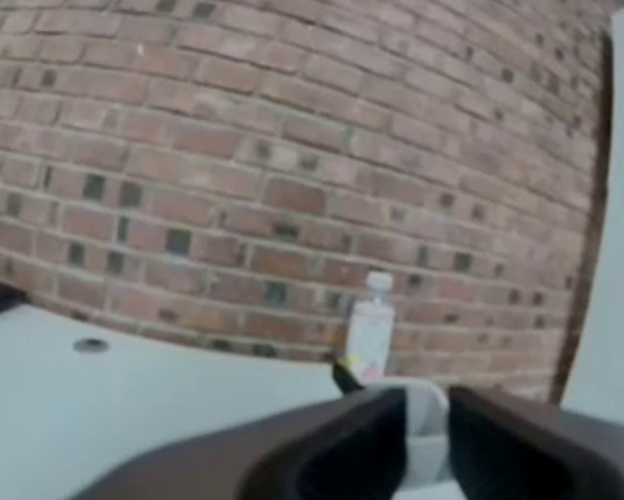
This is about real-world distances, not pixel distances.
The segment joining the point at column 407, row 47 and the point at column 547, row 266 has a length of 61 centimeters.
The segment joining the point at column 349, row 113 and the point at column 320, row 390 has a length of 47 centimeters.
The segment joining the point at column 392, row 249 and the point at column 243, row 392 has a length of 34 centimeters.
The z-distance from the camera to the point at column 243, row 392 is 42 centimeters.
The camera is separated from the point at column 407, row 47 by 49 centimeters.
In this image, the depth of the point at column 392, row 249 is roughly 53 centimeters.
